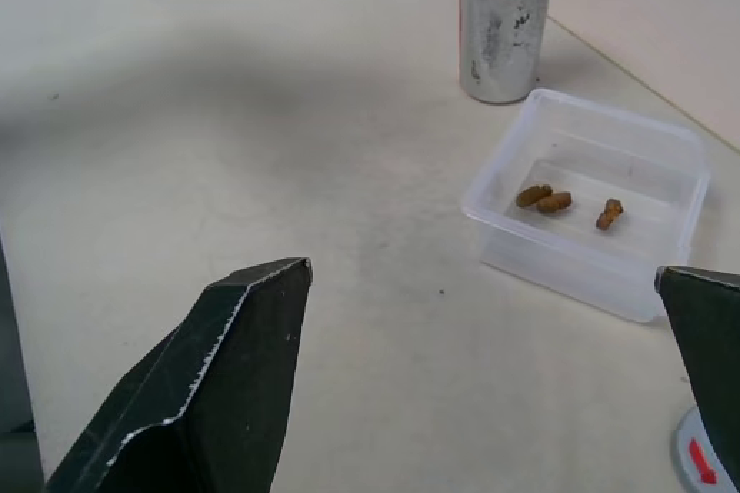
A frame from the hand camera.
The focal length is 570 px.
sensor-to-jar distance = 32.7cm.
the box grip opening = 11.4cm.
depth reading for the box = 32.0cm.
